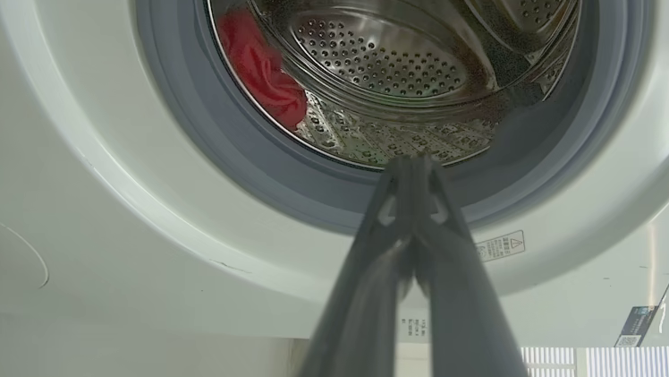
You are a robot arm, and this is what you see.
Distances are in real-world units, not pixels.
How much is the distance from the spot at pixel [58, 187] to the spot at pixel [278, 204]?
Around 182 millimetres.

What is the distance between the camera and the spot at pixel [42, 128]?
The spot at pixel [42, 128] sits about 376 millimetres away.

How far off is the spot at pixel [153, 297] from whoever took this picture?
The spot at pixel [153, 297] sits about 491 millimetres away.

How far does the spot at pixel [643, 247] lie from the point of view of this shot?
About 334 millimetres.

